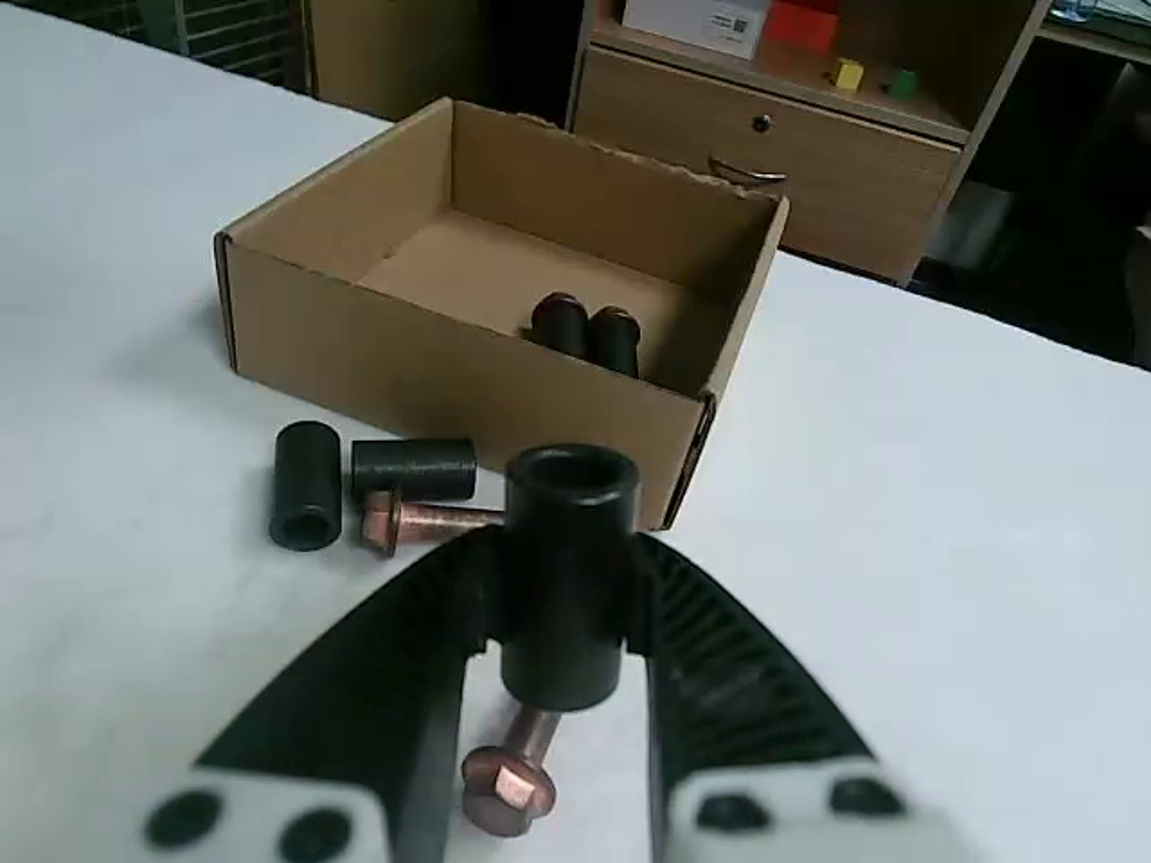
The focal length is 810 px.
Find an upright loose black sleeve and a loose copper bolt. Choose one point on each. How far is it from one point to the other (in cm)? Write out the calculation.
Upright loose black sleeve: pixel (308, 488), depth ≈ 21.6 cm
Loose copper bolt: pixel (434, 518), depth ≈ 22.7 cm
Difference across the image ≈ 3.2 cm
Depth difference = 22.7 − 21.6 = 1.1 cm
Total distance = √(difference across the image² + depth difference²) = √(3.2² + 1.1²) = 3.4 cm
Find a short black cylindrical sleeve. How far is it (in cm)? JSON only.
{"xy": [571, 542], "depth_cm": 12.0}
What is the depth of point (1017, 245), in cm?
176.3
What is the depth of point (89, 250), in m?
0.307
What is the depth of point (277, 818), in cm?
7.4
